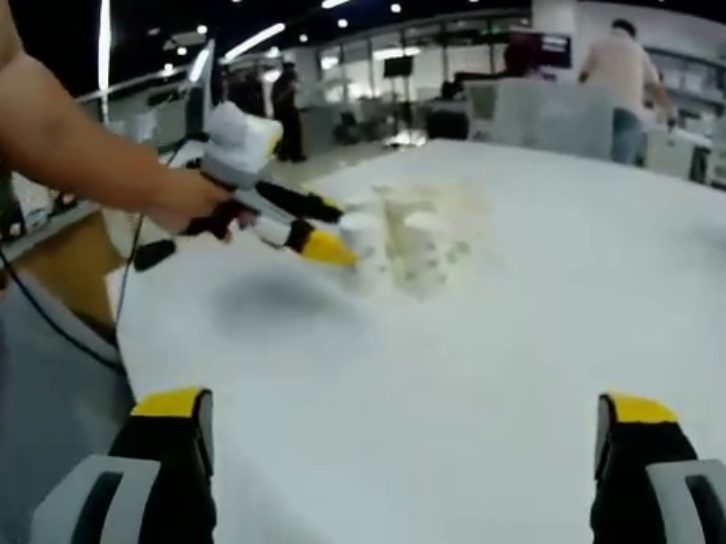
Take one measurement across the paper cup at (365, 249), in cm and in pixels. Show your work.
Real span ≈ 8.8 cm
Opposite edges: (362, 214), (369, 290)
Apparent span = √((369 - 362)² + (290 - 214)²) = 76 px
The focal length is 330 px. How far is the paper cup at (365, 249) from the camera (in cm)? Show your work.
Distance = focal length · real span / apparent span = 330 · 8.8 / 76 = 38.2 cm
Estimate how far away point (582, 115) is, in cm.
93.3
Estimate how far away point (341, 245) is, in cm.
30.1
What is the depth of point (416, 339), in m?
0.308
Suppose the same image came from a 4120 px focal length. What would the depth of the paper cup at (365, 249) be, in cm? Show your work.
Distance = focal length · real span / apparent span = 4120 · 8.8 / 76 = 477.1 cm
